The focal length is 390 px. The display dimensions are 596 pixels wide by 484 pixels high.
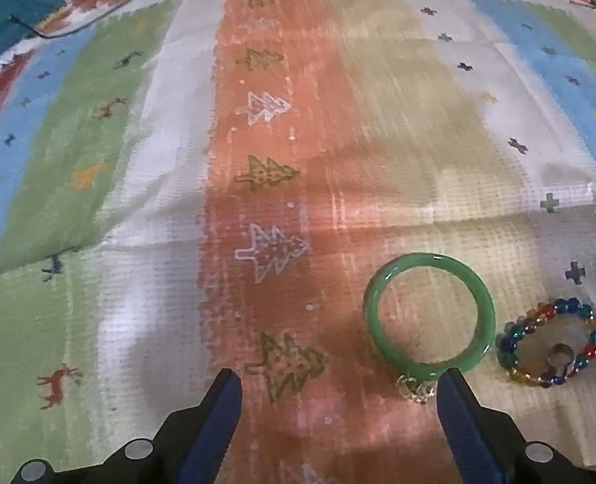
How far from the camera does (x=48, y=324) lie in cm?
20.3

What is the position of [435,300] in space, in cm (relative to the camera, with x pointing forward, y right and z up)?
(20.4, 7.7, -3.2)

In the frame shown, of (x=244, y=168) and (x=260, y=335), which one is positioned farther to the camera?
(x=244, y=168)

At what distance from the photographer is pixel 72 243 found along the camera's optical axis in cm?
23.3

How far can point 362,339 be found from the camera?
0.20 metres

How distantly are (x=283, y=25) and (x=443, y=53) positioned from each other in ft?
0.54

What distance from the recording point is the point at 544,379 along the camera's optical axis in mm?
174

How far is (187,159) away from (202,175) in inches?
0.83

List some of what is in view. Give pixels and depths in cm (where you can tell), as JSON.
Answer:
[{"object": "multicoloured glass-bead bracelet", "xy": [551, 342]}, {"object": "glossy green bangle", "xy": [428, 322]}, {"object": "striped woven cloth", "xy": [143, 169], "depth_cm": 26.5}, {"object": "small charm", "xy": [416, 389], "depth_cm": 18.0}]

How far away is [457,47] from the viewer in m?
0.34

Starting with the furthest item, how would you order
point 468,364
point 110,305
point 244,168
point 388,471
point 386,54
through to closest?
point 386,54 > point 244,168 > point 110,305 > point 468,364 > point 388,471

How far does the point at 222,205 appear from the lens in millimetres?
240

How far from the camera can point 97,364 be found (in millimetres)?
189

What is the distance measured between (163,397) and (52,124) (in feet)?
0.96

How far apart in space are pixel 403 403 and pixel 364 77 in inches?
10.20

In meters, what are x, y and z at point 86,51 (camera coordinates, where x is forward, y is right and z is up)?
(0.383, -0.266, 0.240)

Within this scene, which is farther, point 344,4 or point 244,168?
point 344,4

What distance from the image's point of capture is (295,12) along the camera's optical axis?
37.3 centimetres
